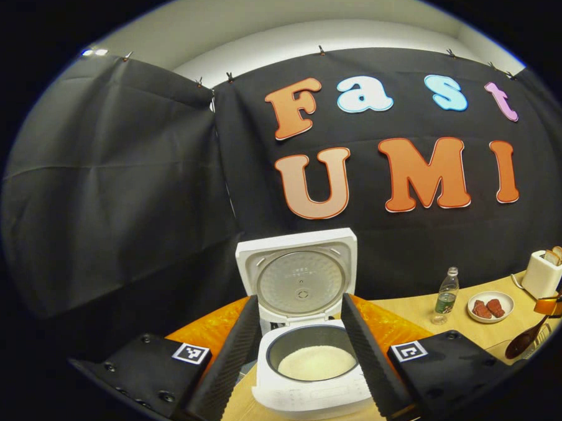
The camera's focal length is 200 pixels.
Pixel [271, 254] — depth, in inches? 14.4 in.
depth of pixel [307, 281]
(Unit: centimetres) 38.8 cm.
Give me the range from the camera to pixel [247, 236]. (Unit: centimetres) 103.4 cm.
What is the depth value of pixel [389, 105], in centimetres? 59.0 cm.
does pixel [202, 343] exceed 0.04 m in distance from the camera Yes.
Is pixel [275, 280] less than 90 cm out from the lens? Yes.
